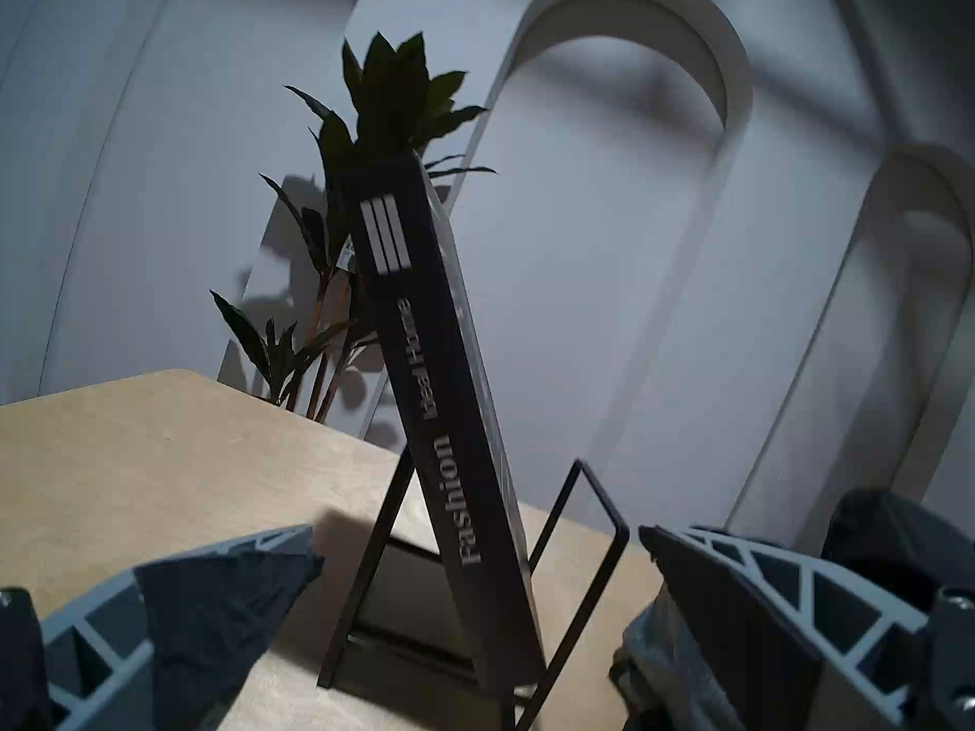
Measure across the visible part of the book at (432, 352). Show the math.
Real size ≈ 24.7 cm
Edge pixels: (380, 162), (525, 685)
Size in pixels = √((525 − 380)² + (685 − 162)²) = 543 px
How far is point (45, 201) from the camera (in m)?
1.456
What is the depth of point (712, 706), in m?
0.245
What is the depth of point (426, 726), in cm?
25.4
